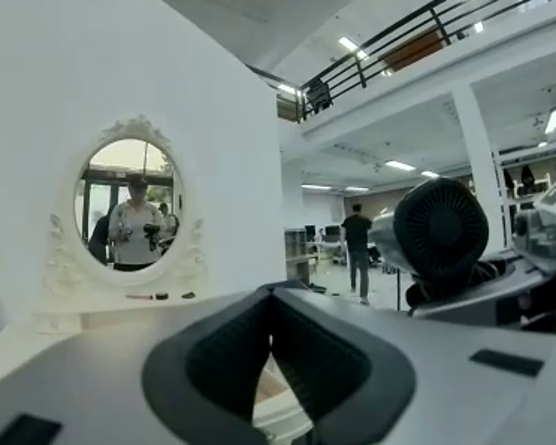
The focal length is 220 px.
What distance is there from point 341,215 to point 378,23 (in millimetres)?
4499

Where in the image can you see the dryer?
(441, 232)

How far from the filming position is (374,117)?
2.41 meters

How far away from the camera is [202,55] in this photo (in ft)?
3.26

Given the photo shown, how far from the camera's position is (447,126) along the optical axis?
2.77 metres

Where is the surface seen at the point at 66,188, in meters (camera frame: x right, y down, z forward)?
(-0.804, -0.090, 0.657)

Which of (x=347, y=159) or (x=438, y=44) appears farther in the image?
(x=347, y=159)

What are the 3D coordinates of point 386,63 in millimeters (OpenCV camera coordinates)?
(1542, -2111, 2447)

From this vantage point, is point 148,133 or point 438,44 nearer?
point 148,133

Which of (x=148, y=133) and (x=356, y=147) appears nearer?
(x=148, y=133)

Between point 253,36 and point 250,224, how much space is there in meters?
4.60

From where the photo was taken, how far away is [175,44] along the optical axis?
0.89m

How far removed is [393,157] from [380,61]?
231.7 cm

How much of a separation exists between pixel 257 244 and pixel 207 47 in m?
1.18

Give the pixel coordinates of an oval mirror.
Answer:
[129, 200]

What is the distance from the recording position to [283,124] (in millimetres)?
3158

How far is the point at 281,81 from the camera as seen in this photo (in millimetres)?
3232

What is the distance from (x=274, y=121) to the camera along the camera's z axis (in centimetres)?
131.6

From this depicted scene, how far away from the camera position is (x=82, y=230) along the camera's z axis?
0.72 metres
